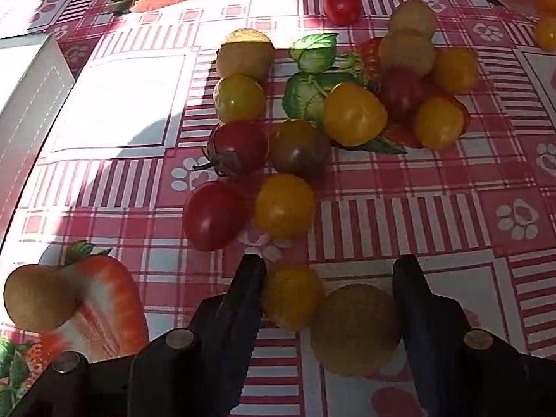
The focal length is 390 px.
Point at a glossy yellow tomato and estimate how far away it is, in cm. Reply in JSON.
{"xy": [355, 116], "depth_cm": 14.4}
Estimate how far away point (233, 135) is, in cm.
13.7
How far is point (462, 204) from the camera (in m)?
0.14
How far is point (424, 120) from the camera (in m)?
0.15
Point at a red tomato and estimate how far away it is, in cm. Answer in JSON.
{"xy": [215, 213], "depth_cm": 12.1}
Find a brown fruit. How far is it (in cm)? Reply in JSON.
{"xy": [355, 328], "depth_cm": 9.7}
